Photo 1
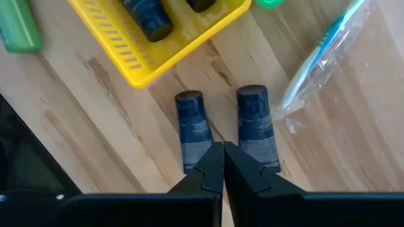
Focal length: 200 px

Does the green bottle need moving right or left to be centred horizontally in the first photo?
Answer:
right
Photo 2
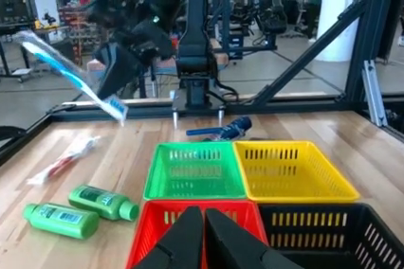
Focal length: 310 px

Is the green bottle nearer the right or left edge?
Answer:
left
